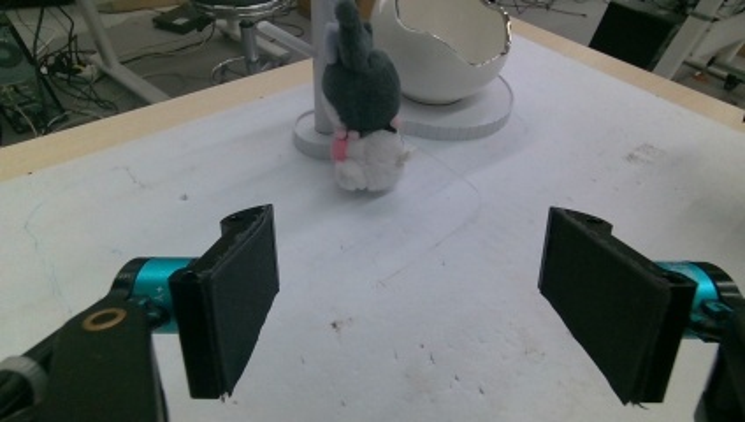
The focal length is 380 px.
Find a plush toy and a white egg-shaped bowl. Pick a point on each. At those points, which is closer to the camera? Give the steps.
Plush toy: pixel (361, 76), depth ≈ 24.9 cm
White egg-shaped bowl: pixel (445, 51), depth ≈ 31.7 cm
Comparison: 24.9 < 31.7
Closer: plush toy
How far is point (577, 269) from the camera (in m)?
0.089
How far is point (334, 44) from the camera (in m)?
0.248
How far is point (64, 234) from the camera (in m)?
0.253
